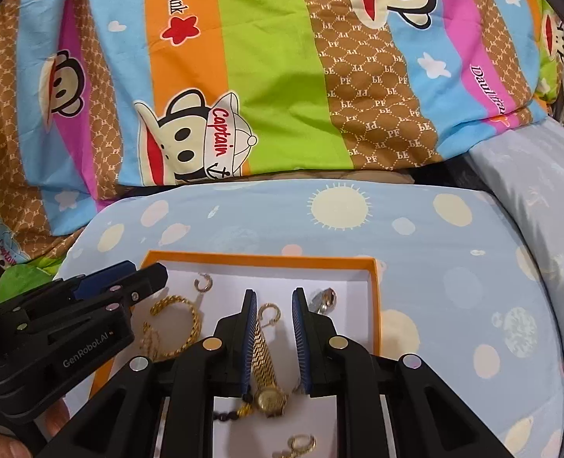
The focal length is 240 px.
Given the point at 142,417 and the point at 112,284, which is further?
the point at 112,284

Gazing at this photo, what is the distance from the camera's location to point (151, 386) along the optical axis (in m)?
0.055

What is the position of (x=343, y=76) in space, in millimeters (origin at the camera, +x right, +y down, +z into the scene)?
(93, -229, 302)

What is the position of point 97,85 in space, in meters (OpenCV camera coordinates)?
(-0.409, -0.331, 0.350)

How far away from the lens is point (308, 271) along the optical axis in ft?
0.627

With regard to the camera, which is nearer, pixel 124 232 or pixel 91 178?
pixel 124 232

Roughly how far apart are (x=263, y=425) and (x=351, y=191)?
24.5cm

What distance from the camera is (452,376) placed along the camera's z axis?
120mm

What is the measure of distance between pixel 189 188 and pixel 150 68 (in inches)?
9.35

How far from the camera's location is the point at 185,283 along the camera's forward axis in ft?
0.703

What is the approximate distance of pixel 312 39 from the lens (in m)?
0.293

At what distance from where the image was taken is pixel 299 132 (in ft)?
1.158

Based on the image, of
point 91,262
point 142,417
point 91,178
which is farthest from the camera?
point 91,178

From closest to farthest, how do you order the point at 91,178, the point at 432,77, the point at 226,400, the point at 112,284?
the point at 112,284
the point at 226,400
the point at 432,77
the point at 91,178

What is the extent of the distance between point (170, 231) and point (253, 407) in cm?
21.8

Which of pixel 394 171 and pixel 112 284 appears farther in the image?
pixel 394 171

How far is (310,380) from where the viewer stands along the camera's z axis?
0.212 feet

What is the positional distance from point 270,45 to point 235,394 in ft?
1.366

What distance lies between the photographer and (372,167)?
33.3 cm

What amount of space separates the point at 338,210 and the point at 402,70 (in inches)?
10.94

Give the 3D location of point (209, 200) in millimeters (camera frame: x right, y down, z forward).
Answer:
(-93, -37, 297)

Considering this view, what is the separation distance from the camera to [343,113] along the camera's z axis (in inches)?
12.83

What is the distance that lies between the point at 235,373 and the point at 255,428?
0.351 ft
